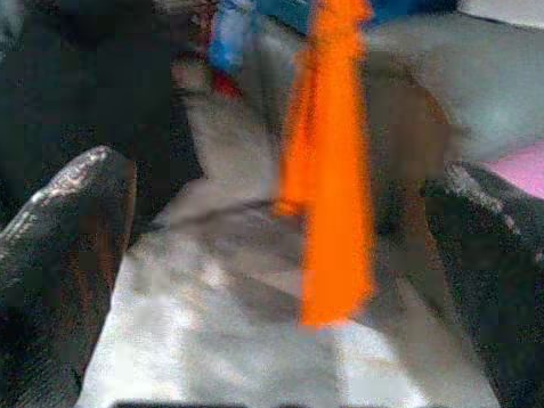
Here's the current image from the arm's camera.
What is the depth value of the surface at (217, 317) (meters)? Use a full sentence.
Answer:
The range from the camera to the surface at (217, 317) is 1.000 m.
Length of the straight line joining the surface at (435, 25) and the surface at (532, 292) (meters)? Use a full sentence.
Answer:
The Euclidean distance from the surface at (435, 25) to the surface at (532, 292) measures 0.929 m.
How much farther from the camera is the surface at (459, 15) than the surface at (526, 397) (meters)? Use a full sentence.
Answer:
The offset in depth of the surface at (459, 15) relative to the surface at (526, 397) is 0.863 m.
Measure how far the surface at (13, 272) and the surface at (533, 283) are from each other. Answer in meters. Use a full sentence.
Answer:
The Euclidean distance from the surface at (13, 272) to the surface at (533, 283) measures 0.074 m.
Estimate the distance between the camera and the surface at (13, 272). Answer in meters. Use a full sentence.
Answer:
The z-distance from the camera to the surface at (13, 272) is 0.061 m.
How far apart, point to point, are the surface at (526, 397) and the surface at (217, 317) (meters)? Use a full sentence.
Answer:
The distance separating the surface at (526, 397) and the surface at (217, 317) is roughly 0.961 m.
